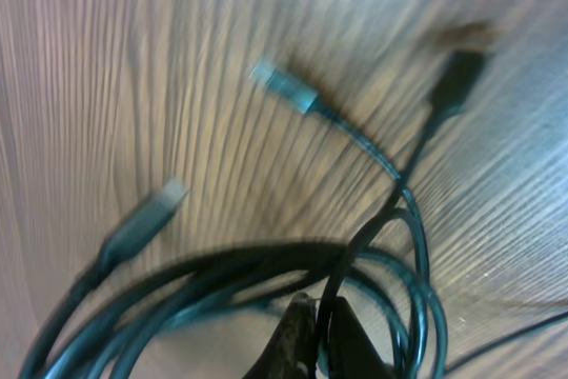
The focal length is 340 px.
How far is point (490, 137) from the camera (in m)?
0.16
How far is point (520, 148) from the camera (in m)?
0.15
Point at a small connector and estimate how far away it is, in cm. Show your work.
Location: (281, 82)
Edges: (256, 66), (313, 104)
Span in the image = sqrt((313 - 256)^2 + (104 - 66)^2) = 69 px
Real span: about 3.4 cm
Distance = focal length * real span / span in the image = 340 * 3.4 / 69 = 16.8 cm
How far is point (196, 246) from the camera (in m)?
0.25
